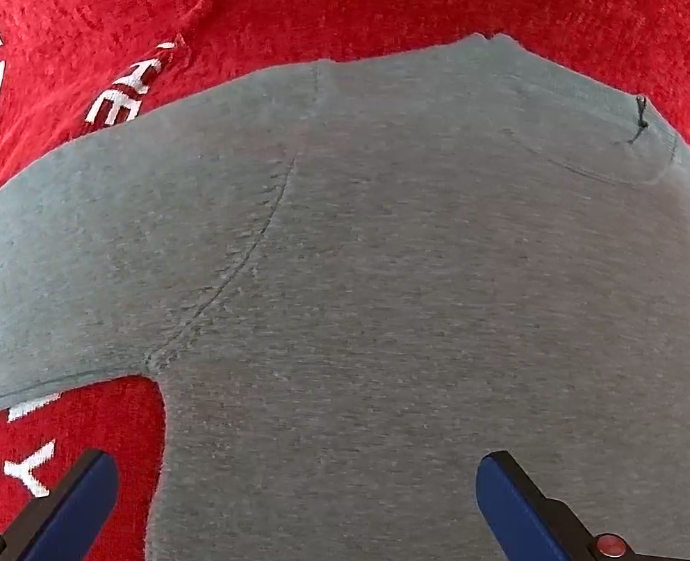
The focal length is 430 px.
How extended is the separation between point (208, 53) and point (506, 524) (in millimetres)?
250

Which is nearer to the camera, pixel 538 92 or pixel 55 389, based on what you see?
pixel 55 389

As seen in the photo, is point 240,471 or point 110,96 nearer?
point 240,471

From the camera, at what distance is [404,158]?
0.184 m

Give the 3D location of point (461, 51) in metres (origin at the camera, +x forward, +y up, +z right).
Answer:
(0.191, 0.117, 0.062)

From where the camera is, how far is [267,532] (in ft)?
0.406

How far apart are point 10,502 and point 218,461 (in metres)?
0.106

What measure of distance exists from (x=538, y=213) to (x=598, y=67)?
0.359 ft

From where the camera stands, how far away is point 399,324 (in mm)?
153

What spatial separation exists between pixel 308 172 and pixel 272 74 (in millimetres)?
64

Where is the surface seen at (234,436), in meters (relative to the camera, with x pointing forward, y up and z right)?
(0.134, -0.053, -0.037)

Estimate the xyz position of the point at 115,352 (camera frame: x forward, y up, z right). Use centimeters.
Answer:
(14.2, -2.6, -8.6)

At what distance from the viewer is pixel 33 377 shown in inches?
5.44

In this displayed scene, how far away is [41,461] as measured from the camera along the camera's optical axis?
0.130 metres

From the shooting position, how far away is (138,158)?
6.67 inches

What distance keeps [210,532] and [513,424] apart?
0.382 feet

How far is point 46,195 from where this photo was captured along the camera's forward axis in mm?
164

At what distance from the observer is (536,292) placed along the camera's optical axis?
0.541 feet

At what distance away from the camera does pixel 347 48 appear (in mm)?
201

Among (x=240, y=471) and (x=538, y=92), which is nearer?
(x=240, y=471)

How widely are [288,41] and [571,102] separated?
6.13 inches
